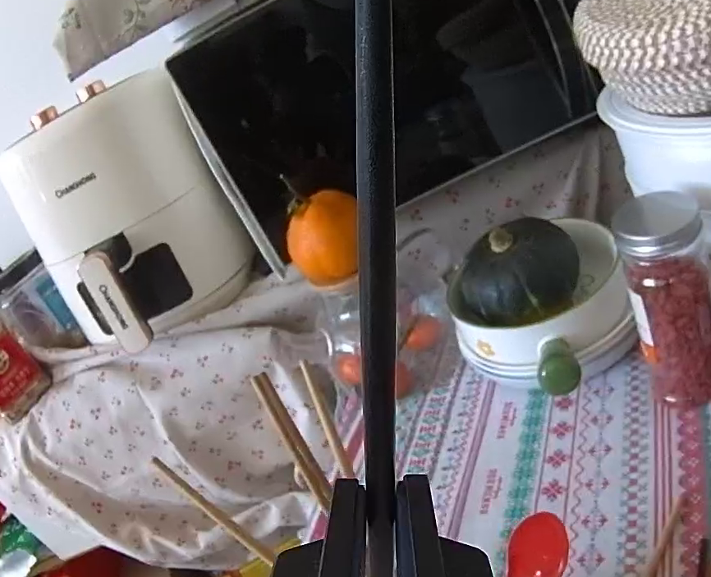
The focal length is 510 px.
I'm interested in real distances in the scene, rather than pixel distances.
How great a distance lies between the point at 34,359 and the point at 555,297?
64.1 centimetres

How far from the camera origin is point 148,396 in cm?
65.1

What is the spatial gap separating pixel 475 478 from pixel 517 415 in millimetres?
65

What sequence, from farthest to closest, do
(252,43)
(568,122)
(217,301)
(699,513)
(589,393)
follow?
(217,301)
(568,122)
(252,43)
(589,393)
(699,513)

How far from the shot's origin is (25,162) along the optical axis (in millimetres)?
587

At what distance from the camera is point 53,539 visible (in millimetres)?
699

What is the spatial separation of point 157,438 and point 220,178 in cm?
30.6

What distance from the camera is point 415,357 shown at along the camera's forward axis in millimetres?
573

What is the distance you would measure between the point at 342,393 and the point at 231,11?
0.384 metres

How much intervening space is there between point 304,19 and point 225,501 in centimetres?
54.5

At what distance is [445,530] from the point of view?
393mm

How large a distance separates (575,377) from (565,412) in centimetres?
6.3

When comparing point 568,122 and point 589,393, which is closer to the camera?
point 589,393

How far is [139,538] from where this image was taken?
0.688 m

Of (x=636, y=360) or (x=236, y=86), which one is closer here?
(x=636, y=360)

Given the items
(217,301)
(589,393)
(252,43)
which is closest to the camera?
(589,393)

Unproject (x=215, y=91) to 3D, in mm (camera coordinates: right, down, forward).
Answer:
(-129, -182, 530)

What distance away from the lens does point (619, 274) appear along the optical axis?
16.75 inches

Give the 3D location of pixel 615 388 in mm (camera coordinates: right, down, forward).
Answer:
(198, 75, 428)

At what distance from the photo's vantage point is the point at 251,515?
705 mm

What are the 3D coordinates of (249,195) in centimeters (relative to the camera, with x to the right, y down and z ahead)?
(-10.2, -9.0, 57.6)

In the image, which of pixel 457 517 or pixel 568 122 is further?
pixel 568 122

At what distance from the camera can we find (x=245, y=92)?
21.10 inches
